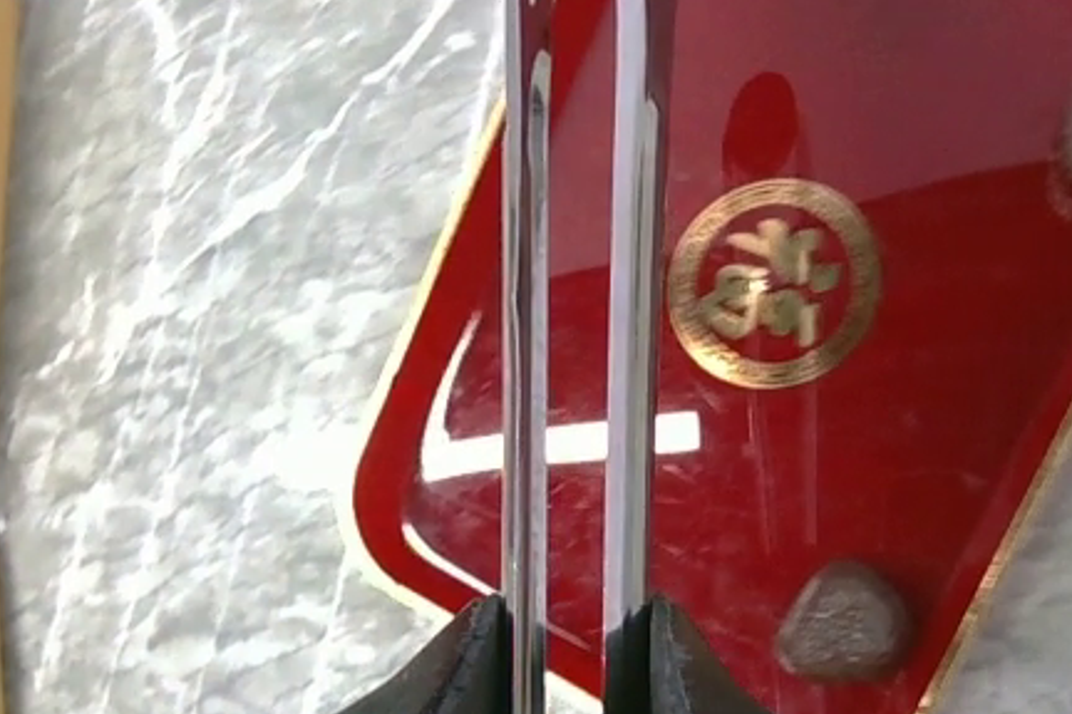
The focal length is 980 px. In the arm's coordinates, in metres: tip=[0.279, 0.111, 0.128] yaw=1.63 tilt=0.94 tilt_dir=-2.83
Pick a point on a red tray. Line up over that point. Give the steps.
Red tray: pixel (966, 162)
Spot straight below the gripper: (740, 582)
Gap right in the image ≈ 0.058 m
Gap up in the image ≈ 0.107 m
Image right, in the arm's axes = (cos(yaw), sin(yaw)) = (cos(1.63), sin(1.63)) = (-0.059, 0.998)
Image up, in the arm's axes = (-sin(yaw), cos(yaw)) = (-0.998, -0.059)
Move = gap right * image right + gap up * image up = 0.058 * (-0.059, 0.998) + 0.107 * (-0.998, -0.059) = (-0.110, 0.052) m
Goal = tip + move = (0.279, 0.111) + (-0.110, 0.052) = (0.169, 0.163) m
Distance to move = sqrt((-0.110)^2 + 0.052^2) = 0.122 m
Lined up before the move (within 0.02 m)? 0.122 >= 0.02, so no
